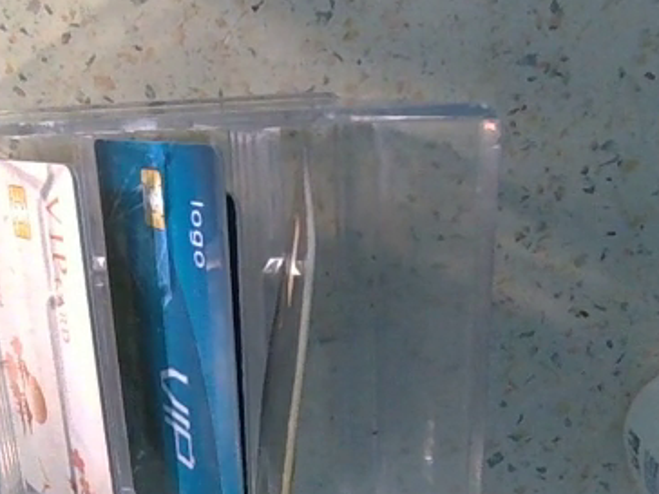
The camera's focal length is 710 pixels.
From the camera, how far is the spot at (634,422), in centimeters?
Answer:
17.5 centimeters
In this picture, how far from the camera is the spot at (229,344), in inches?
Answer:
4.9 inches
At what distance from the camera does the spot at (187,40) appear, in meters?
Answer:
0.166 meters
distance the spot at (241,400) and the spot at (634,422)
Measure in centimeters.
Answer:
10.2 centimeters
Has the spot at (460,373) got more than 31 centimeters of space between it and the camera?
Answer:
no
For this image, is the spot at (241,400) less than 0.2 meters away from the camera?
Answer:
yes
